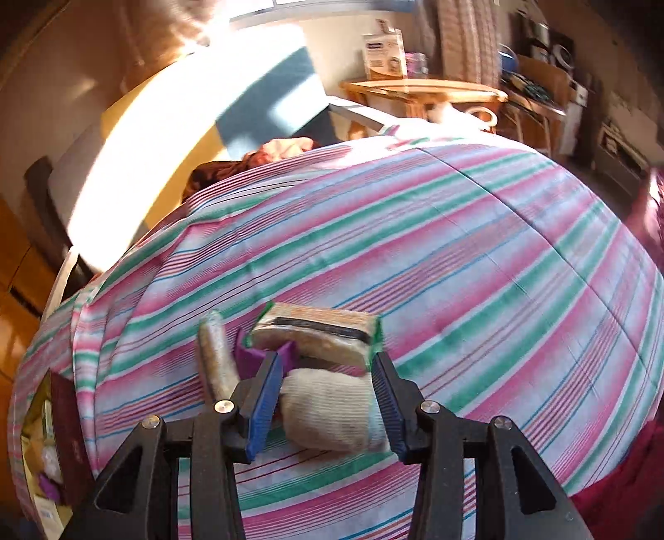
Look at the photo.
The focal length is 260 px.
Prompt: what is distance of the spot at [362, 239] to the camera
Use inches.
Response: 10.6 inches.

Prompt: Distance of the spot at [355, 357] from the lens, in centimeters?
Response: 16.5 centimeters.

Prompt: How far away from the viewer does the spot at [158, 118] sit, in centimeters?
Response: 54.1 centimeters.

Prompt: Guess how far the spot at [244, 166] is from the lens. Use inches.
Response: 19.1 inches.

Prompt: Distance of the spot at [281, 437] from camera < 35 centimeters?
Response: Yes.

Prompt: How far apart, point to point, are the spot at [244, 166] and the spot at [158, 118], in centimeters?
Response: 46.1 centimeters.

